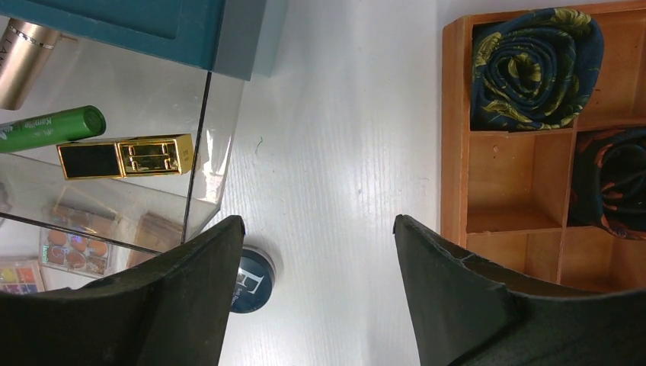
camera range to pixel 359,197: 32 cm
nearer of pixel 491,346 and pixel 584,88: Pixel 491,346
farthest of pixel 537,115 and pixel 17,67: Pixel 537,115
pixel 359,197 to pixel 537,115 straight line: 16 cm
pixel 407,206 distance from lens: 32 cm
